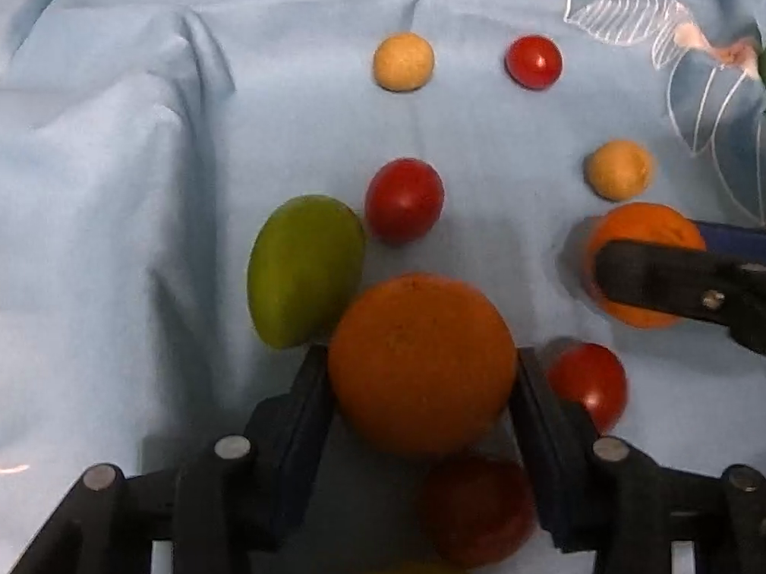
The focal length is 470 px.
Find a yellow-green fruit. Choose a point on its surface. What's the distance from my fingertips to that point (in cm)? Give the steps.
Where the fingertips would meet: pixel (426, 364), depth ≈ 13.1 cm
Yellow-green fruit: pixel (305, 262), depth ≈ 12.0 cm
Forward = object depth - fingertip depth = 12.0 - 13.1 = -1.1 cm
Right of the fingertips ≈ -3.2 cm
Down from the fingertips ≈ -3.0 cm
Distance = √(forward² + right² + down²) = √((-1.1)² + (-3.2)² + (-3.0)²) = 4.5 cm
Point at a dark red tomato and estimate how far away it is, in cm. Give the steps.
Position in the image: (402, 210)
Opposite edges: (404, 158), (404, 243)
Size in pixels = 243 - 158 = 85 px
Physical size ≈ 2.8 cm
Depth = focal length × physical size / size in pixels = 470 × 2.8 / 85 = 15.5 cm
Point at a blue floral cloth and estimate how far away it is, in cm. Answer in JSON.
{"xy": [52, 187], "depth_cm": 13.4}
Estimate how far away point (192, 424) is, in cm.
9.6
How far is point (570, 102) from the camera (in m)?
0.216
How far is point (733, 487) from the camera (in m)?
0.062
